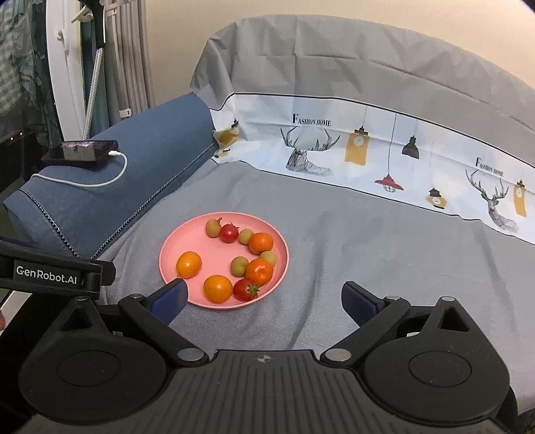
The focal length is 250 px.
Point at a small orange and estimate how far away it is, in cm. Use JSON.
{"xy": [188, 264], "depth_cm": 34.2}
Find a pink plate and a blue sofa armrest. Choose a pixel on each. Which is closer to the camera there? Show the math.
Pink plate: pixel (216, 253), depth ≈ 39.5 cm
Blue sofa armrest: pixel (166, 142), depth ≈ 47.8 cm
Compare the depths: 39.5 < 47.8
Closer to the camera: pink plate
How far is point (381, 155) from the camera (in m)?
0.64
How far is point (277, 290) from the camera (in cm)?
34.7
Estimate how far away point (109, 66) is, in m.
0.61
